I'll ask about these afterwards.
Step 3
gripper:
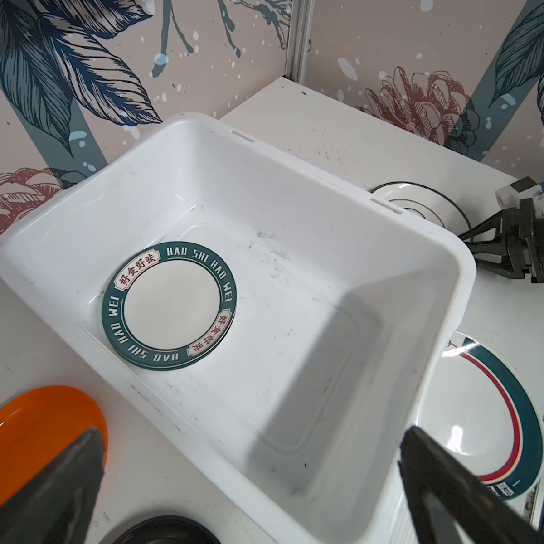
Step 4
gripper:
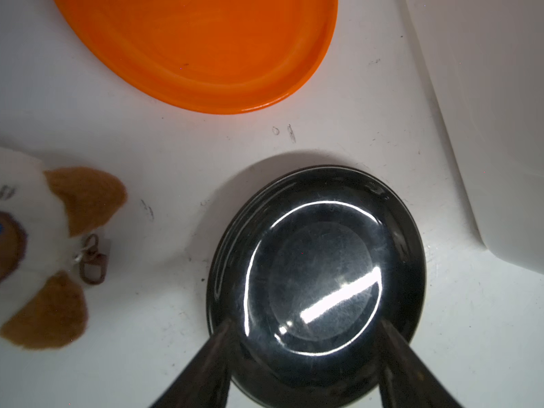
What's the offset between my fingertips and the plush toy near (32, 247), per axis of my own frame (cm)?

11.3 left / 2.8 up / 1.7 forward

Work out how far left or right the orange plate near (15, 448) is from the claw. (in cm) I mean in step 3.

25.7 left

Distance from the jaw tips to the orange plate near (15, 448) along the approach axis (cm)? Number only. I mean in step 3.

15.9

